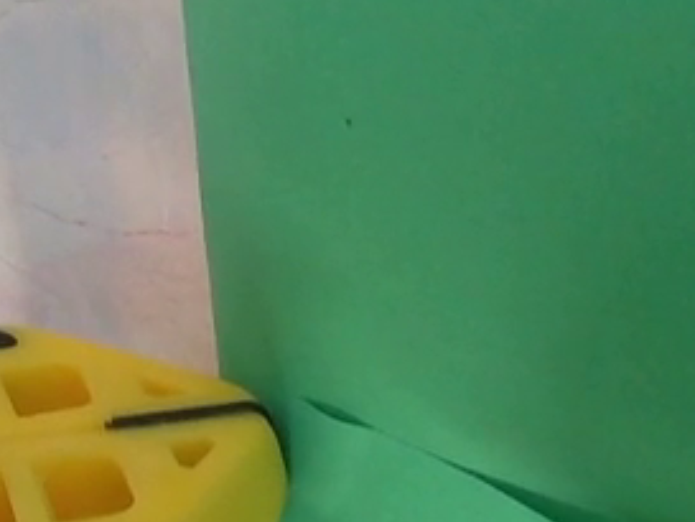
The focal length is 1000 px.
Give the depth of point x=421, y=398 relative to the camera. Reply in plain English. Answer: Point x=421, y=398 sits 11.6 cm from the camera.
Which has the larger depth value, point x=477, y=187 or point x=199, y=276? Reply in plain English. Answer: Between point x=477, y=187 and point x=199, y=276, the one lying at greater depth is point x=199, y=276.
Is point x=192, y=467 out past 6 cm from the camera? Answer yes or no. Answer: yes
